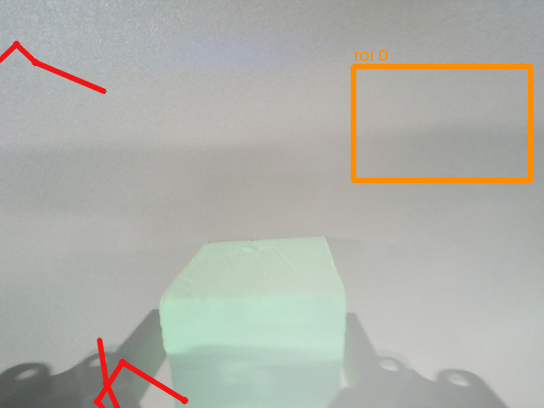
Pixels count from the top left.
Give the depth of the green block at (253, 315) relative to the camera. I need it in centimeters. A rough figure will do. about 10 centimetres
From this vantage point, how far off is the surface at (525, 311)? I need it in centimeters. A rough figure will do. about 17 centimetres
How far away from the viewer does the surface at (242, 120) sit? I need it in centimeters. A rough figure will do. about 14 centimetres
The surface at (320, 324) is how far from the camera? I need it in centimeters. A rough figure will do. about 10 centimetres
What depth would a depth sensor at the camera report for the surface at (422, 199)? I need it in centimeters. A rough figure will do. about 15 centimetres
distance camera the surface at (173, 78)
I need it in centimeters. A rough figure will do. about 13 centimetres
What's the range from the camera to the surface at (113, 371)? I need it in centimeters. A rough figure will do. about 10 centimetres
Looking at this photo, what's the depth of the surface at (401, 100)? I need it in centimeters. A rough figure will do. about 13 centimetres
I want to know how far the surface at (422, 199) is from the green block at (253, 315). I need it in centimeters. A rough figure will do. about 10 centimetres
